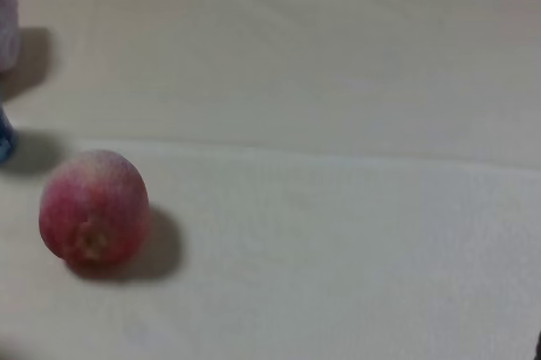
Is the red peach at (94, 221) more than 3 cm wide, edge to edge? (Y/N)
Y
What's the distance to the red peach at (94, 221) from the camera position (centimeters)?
It's roughly 41.9 cm from the lens.
